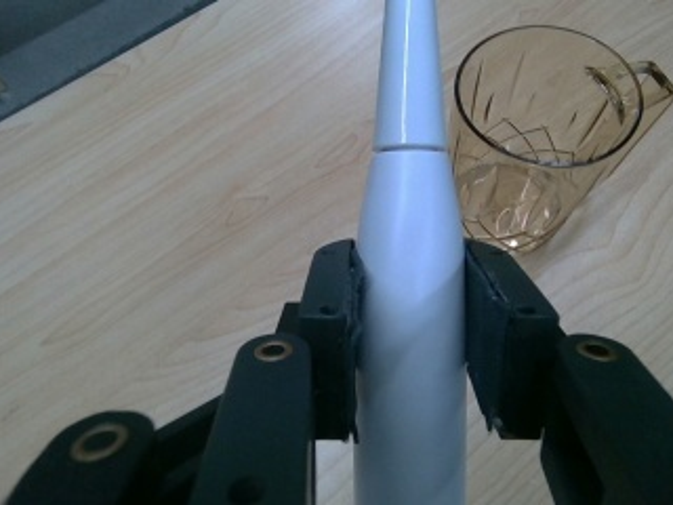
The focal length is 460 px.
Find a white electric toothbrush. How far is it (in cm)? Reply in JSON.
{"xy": [413, 379], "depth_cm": 9.1}
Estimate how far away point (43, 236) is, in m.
0.29
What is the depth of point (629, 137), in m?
0.18
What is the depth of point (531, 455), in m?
0.23
